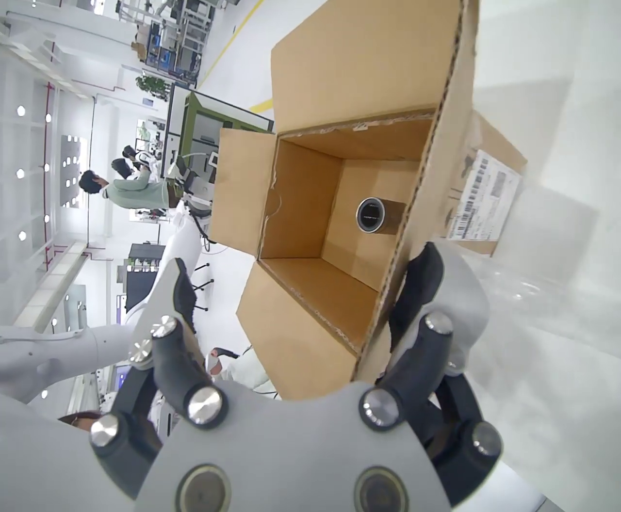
[INFO] the spot at pixel column 333, row 367 distance from viewpoint: 25.1 cm
[INFO] extra depth of the spot at pixel column 227, row 117 over the spot at pixel column 517, row 45: 147.5 cm
[INFO] foreground pick, the spot at pixel column 445, row 307 vs the spot at pixel column 55, row 176: The spot at pixel column 445, row 307
[INFO] the spot at pixel column 329, row 387 distance to camera: 24.9 cm
[INFO] camera-to-spot at pixel column 182, row 78 distance: 528.9 cm
[INFO] Distance (the spot at pixel column 329, row 387, the spot at pixel column 227, row 117): 195.3 cm
[INFO] Distance (the spot at pixel column 333, row 367, the spot at pixel column 182, row 78): 719.6 cm
